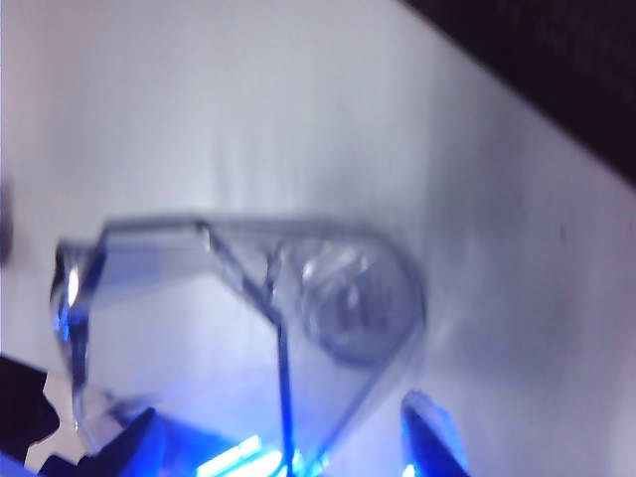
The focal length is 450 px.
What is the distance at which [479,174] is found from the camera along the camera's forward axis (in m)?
0.164

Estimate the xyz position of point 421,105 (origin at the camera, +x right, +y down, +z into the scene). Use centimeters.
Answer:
(3.7, -5.0, 17.3)

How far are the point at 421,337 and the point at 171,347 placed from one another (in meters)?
0.150

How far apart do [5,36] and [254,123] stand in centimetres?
24.7

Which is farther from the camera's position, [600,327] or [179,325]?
[179,325]

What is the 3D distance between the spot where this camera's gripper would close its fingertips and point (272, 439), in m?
0.145

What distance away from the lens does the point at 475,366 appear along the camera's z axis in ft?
0.556

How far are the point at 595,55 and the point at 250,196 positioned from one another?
0.149 metres

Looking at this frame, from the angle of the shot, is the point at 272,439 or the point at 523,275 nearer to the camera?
the point at 523,275

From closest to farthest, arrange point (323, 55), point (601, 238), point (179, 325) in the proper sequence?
point (601, 238)
point (323, 55)
point (179, 325)

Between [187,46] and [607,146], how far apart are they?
19.7cm

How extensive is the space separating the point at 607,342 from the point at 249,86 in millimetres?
178

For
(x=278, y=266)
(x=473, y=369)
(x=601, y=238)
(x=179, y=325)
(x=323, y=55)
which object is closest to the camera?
(x=601, y=238)

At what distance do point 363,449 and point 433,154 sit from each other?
0.129 m

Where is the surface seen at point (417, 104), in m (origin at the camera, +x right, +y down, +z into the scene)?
(0.036, -0.051, 0.174)

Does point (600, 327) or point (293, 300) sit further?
point (293, 300)

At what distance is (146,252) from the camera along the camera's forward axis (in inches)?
10.39

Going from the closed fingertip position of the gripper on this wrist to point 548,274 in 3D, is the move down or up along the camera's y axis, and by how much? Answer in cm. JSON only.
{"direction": "up", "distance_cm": 2.4}

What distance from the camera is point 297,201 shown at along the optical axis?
0.676 ft

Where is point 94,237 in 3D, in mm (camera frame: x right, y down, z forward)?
(-145, 0, 289)

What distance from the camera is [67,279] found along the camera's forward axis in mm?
309

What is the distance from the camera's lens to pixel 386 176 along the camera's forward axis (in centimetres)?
18.3

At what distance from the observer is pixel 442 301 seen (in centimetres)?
17.4

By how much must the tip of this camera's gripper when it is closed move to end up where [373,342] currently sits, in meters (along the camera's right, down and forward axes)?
(0.030, 0.007, 0.096)

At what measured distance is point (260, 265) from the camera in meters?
0.220

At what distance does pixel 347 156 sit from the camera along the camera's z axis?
191mm

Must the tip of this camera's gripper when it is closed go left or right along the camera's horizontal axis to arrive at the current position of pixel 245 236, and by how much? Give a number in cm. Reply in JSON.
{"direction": "left", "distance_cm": 3.0}
